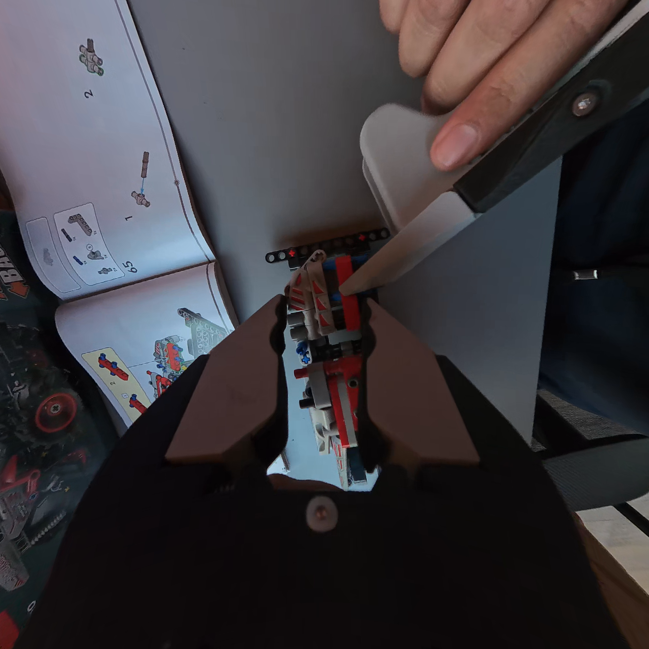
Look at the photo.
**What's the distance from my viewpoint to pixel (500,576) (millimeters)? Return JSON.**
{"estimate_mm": 43}

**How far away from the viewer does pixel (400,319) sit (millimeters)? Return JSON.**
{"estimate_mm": 216}

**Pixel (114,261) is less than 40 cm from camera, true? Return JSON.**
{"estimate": true}

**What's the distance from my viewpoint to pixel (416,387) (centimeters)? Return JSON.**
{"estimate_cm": 8.1}

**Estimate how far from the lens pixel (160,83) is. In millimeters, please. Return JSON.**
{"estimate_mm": 177}

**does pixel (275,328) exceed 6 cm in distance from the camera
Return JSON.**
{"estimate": true}

